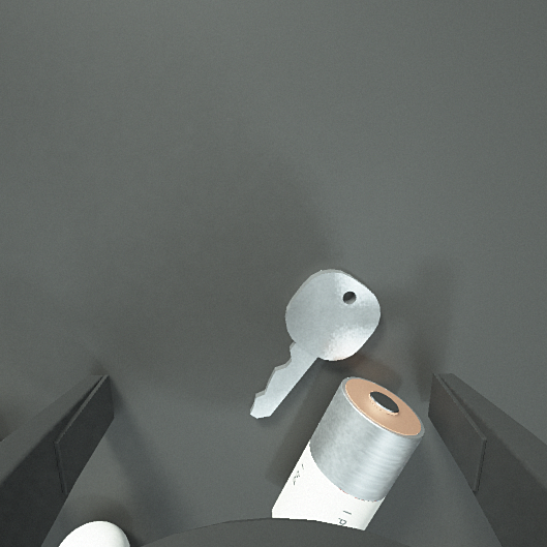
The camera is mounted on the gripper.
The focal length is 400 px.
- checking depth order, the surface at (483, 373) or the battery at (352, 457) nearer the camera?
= battery at (352, 457)
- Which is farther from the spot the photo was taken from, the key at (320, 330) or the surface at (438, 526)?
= surface at (438, 526)
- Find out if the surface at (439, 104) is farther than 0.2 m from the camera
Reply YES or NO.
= NO
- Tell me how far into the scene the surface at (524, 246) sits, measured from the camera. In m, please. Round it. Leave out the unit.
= 0.12
